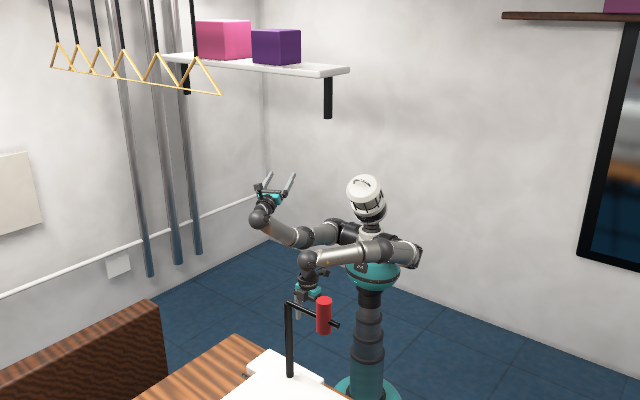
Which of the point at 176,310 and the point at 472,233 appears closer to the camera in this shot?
the point at 472,233

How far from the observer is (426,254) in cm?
374.2

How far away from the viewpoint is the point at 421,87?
3369 mm

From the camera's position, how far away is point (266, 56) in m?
2.724

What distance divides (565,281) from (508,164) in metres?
0.819

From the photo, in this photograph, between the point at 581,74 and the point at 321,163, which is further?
the point at 321,163

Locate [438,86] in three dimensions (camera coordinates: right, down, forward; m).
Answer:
(0.782, -0.749, 3.291)

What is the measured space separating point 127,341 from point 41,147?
135.5 centimetres

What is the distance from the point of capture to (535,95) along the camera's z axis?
2.931 meters

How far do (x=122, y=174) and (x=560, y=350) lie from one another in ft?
10.421

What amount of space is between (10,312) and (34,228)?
536 mm

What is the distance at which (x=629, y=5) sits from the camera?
7.643ft

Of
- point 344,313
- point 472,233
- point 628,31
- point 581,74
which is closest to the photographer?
point 628,31

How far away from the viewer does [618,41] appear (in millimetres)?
2598

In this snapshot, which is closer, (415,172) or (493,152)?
(493,152)

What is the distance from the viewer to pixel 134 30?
10.709 ft

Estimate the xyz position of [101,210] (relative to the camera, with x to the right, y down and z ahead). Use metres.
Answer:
(-1.479, 0.071, 3.375)

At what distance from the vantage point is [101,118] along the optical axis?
3.226 m

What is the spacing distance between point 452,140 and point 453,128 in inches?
3.22

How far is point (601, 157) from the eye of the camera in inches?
109.49

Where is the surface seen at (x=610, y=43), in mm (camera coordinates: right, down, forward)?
(1528, -823, 2623)

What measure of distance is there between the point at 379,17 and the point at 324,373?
2.377 meters

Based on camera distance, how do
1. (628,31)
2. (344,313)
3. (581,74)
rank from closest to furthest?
(628,31)
(581,74)
(344,313)
